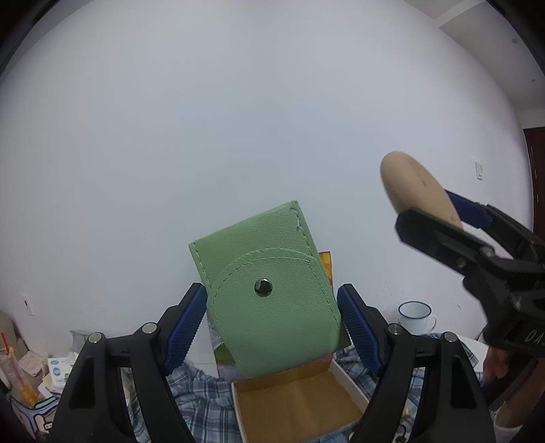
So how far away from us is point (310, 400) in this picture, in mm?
319 mm.

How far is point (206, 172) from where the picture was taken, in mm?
430 mm from the camera.

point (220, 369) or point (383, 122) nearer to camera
Should be point (220, 369).

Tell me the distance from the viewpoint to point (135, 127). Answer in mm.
381 mm.

